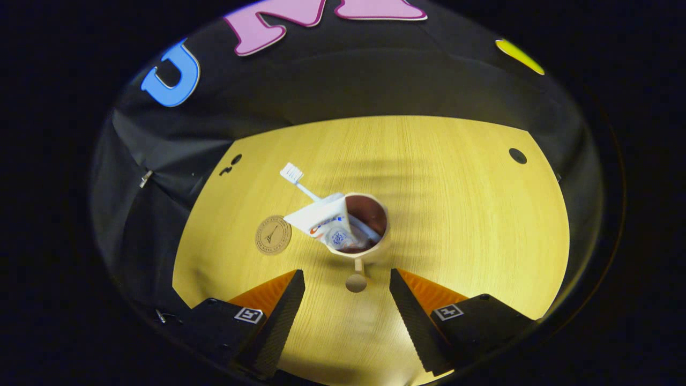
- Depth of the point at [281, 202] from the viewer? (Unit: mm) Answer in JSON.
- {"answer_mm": 364}
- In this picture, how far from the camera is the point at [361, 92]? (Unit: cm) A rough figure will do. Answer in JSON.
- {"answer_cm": 33}
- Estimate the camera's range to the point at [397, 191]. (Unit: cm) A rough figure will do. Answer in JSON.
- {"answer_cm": 30}
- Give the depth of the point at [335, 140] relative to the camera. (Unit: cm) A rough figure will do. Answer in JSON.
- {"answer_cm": 42}
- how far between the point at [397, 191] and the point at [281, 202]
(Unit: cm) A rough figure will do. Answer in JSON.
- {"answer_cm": 24}
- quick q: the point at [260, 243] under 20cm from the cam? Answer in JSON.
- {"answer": false}
